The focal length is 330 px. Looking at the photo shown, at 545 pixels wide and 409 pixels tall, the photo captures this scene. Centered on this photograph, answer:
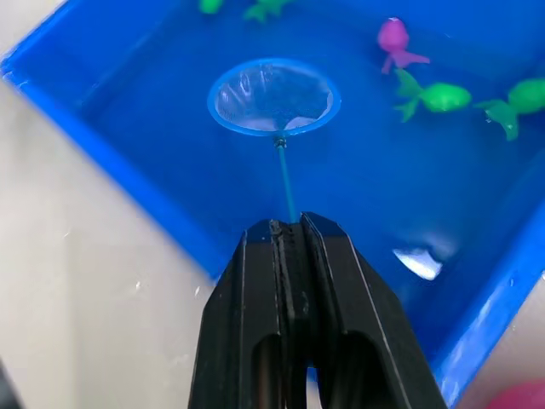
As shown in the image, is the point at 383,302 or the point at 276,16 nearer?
the point at 383,302

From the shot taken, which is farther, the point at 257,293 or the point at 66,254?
the point at 66,254

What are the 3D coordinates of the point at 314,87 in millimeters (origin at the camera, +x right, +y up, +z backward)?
(24, 65, -190)

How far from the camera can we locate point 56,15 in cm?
22.4

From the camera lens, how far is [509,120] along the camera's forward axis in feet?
0.56

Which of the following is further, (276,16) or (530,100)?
(276,16)

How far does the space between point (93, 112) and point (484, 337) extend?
0.29m

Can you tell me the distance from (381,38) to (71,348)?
287 mm

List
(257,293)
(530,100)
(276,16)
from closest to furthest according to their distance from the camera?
(257,293) < (530,100) < (276,16)

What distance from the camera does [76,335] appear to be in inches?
8.89

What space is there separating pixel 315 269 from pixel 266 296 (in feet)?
0.04

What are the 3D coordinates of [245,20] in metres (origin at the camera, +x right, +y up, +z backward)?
(-0.021, 0.141, -0.256)

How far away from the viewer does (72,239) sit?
258mm

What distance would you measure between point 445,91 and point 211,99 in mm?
130

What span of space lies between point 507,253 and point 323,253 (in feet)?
0.25

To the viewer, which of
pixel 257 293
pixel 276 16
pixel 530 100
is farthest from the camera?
pixel 276 16

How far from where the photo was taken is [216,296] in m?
0.07

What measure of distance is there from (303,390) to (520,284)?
0.08 m

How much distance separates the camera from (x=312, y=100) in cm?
19.1

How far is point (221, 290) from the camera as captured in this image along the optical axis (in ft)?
0.21

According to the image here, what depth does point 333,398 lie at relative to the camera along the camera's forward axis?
0.204 ft

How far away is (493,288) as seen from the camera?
10.1 centimetres

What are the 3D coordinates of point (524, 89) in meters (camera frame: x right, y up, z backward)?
(0.129, 0.058, -0.169)
